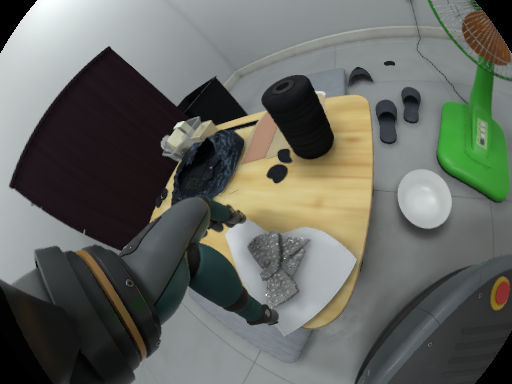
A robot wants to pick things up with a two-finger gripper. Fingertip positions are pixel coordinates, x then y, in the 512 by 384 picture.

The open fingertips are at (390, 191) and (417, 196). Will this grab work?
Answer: Yes

